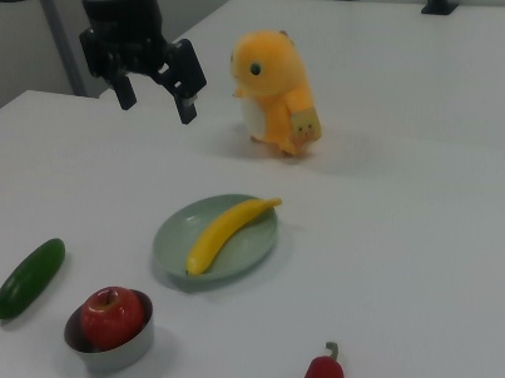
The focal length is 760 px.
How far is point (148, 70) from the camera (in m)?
0.838
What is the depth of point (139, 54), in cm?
83.3
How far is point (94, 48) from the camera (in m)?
0.869
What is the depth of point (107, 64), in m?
0.905
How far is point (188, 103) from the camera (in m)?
0.862
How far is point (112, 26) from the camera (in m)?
0.793
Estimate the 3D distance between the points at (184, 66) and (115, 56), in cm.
8.7
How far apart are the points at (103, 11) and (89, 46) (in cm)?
10.1
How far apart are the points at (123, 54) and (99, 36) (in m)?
0.041
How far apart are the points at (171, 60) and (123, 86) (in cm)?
11.9
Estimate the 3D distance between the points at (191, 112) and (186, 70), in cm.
6.2
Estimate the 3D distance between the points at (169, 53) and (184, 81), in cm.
3.6
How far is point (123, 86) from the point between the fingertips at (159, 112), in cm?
5.3
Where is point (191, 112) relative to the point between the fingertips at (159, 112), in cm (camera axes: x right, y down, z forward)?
4.4, 0.3, -3.8
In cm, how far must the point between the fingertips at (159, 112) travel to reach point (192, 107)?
5.9
